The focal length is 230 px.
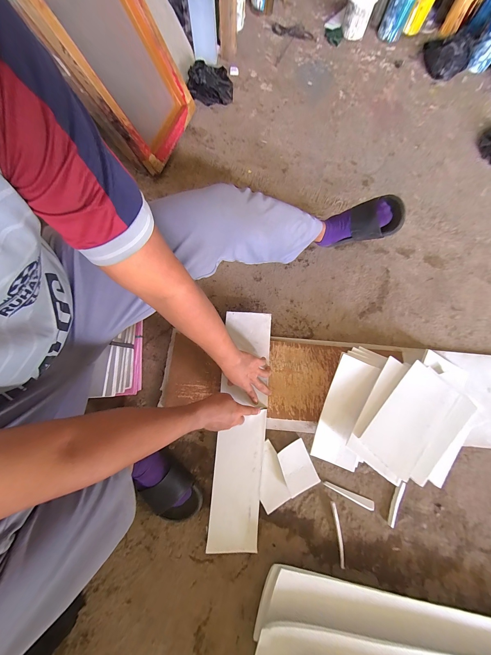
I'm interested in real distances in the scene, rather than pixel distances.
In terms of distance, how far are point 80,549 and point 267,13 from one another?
1.937 m

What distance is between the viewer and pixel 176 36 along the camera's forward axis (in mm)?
895

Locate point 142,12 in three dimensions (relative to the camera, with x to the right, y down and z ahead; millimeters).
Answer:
(-308, -939, 683)

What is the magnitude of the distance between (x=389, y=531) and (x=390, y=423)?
30.2 cm

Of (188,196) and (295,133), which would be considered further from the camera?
(295,133)

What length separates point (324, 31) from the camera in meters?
1.020

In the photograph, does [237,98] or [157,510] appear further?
[237,98]

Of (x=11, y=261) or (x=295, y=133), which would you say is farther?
(x=295, y=133)

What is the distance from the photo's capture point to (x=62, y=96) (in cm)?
19.2

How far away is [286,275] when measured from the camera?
786mm

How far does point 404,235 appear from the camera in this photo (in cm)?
82.4

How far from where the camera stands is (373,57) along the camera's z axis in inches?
38.95

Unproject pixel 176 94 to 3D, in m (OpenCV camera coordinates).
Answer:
(-0.251, -0.852, 0.839)

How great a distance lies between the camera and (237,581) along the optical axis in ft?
1.848

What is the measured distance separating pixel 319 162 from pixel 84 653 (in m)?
1.565

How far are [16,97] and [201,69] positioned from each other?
1.068 m

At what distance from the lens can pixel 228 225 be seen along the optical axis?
1.448 feet

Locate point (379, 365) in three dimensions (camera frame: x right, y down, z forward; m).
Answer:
(0.378, 0.108, 0.647)

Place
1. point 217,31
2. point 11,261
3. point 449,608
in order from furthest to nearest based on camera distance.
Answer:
1. point 217,31
2. point 449,608
3. point 11,261

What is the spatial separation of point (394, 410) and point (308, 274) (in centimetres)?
47.0

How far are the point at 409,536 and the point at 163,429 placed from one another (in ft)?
2.329

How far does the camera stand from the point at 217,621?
545 mm

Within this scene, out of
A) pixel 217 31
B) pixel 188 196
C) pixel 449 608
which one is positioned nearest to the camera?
pixel 188 196
